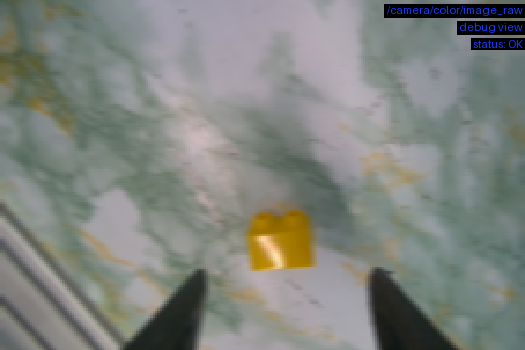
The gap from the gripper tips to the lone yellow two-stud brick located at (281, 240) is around 19 mm.
